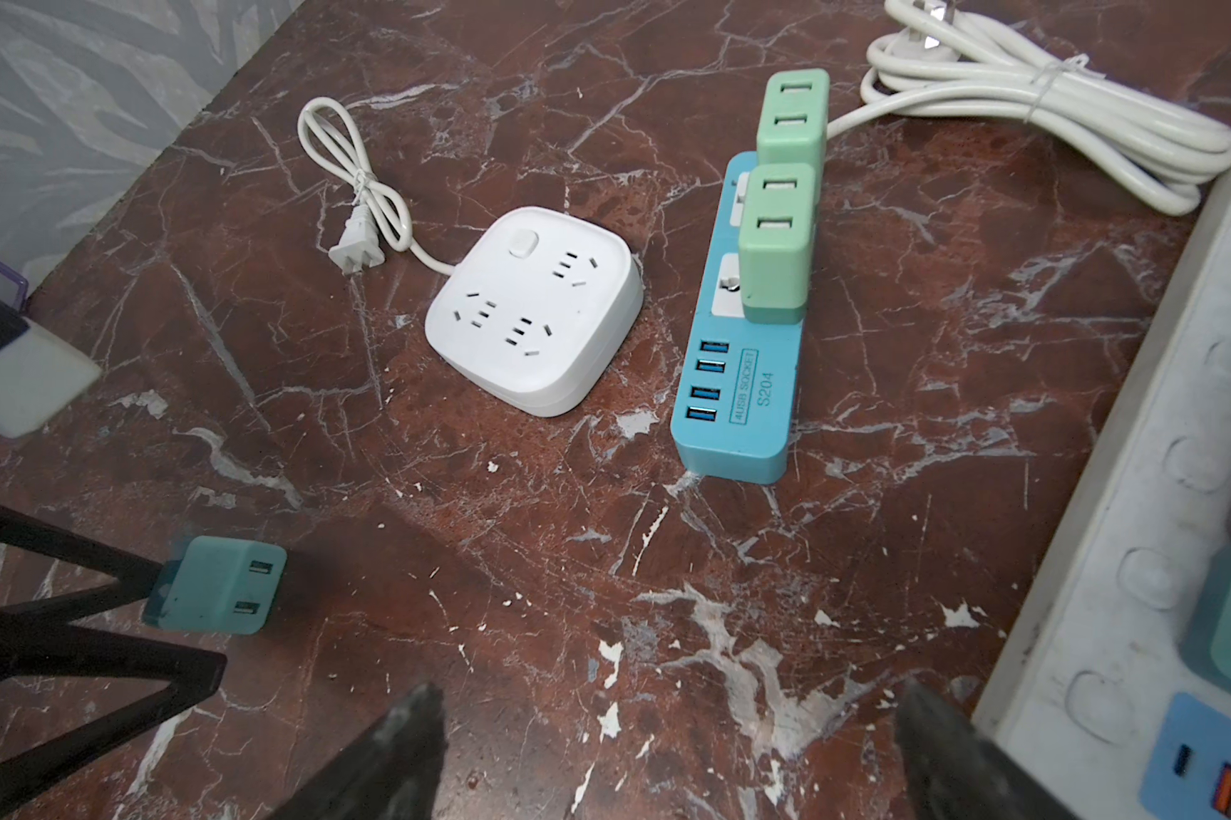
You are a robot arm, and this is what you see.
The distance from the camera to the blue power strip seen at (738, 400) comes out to 204mm.
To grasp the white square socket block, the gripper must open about 102mm.
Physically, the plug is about 58mm in length.
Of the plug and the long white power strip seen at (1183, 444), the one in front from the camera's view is the long white power strip.
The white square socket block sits 247mm from the camera.
